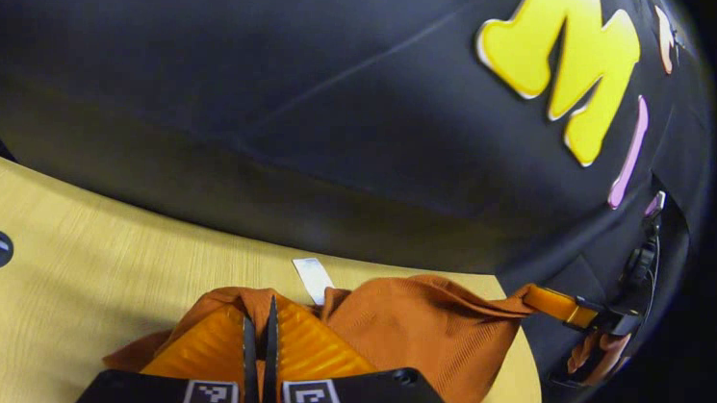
<question>Give the depth of the wooden table located at (38, 300) relative to the camera. Use cm.</question>
<answer>Around 13.4cm.</answer>
<question>Farther one, pixel (219, 283) or pixel (360, 82)?</question>
<answer>Pixel (219, 283).</answer>
<question>Depth of pixel (509, 163) from the viewer, in cm?</question>
<answer>Around 32.1cm.</answer>
<question>pixel (438, 218) further than 90cm from cam
Write 1 for yes and 0 for no.</question>
<answer>0</answer>
<question>does the camera sit more than 13cm from pixel (156, 266)
Write 1 for yes and 0 for no.</question>
<answer>1</answer>
<question>Compute the norm of the vector from the wooden table located at (38, 300) to pixel (127, 234). Use cm.</question>
<answer>Around 13.1cm.</answer>
